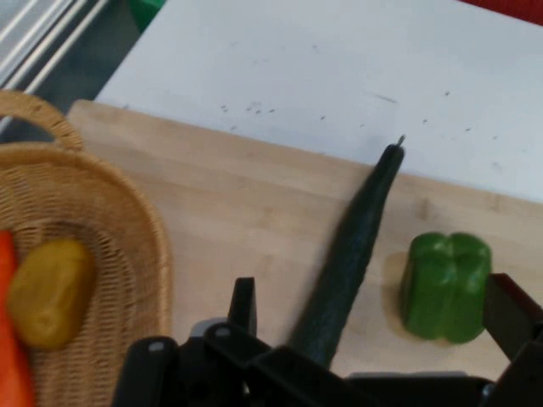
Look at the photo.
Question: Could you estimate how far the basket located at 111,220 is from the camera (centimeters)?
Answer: Depth: 47.8 cm.

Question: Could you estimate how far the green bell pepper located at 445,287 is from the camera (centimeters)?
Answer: Depth: 38.5 cm.

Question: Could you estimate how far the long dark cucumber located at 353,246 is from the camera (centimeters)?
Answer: Depth: 44.3 cm.

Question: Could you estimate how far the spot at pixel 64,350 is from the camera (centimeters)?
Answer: Depth: 44.0 cm.

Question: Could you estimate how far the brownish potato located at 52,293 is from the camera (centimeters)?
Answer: Depth: 41.1 cm.

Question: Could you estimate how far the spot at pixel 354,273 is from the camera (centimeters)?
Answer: Depth: 43.4 cm.

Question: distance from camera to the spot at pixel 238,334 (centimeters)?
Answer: About 12.9 cm from the camera.

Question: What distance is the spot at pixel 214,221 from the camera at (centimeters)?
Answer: I'd say 49.4 cm.

